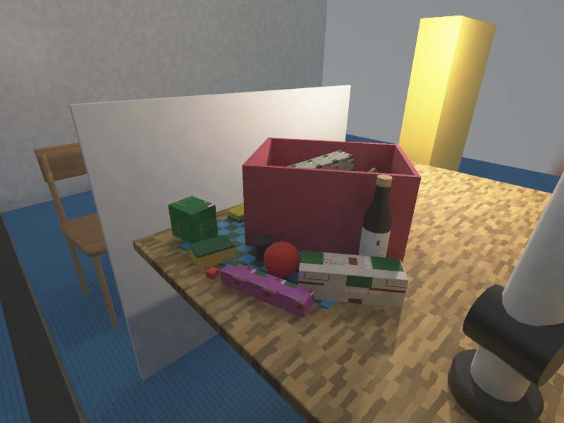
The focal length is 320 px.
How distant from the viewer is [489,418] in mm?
422

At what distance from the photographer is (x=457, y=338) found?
0.57 meters

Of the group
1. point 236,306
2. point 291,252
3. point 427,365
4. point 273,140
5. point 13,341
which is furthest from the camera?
point 273,140

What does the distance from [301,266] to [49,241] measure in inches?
96.71

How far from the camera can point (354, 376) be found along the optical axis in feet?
1.64

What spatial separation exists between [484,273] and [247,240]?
57.8 cm

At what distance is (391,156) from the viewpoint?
3.149 ft

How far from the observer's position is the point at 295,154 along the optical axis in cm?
100.6

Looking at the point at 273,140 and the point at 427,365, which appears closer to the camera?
the point at 427,365

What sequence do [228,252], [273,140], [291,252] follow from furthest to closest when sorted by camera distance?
[273,140]
[228,252]
[291,252]

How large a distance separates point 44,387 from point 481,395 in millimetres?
505

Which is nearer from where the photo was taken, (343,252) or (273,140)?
(343,252)

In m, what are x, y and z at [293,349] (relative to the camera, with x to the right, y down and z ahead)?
(0.020, 0.236, 0.543)

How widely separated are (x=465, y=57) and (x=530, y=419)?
155.8 centimetres

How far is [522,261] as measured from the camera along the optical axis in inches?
15.49

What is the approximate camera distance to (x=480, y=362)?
0.44 metres

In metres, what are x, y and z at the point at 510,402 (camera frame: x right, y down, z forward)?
(0.307, 0.257, 0.427)

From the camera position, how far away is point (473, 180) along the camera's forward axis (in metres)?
1.33

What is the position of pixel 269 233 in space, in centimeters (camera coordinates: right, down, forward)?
(-3.1, 5.6, 80.2)

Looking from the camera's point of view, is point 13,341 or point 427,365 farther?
point 427,365

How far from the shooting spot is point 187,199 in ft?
2.88

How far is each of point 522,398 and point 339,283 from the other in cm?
31.1

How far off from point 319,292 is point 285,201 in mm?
232
